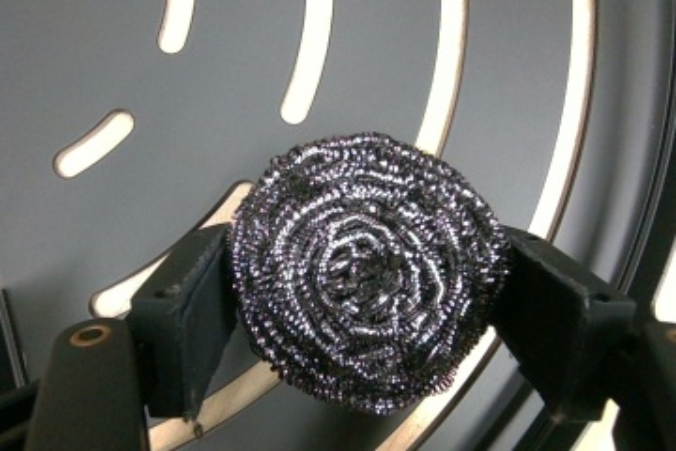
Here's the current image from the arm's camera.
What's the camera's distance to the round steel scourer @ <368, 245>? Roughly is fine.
That's 3 in.
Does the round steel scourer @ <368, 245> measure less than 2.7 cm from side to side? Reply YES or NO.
NO
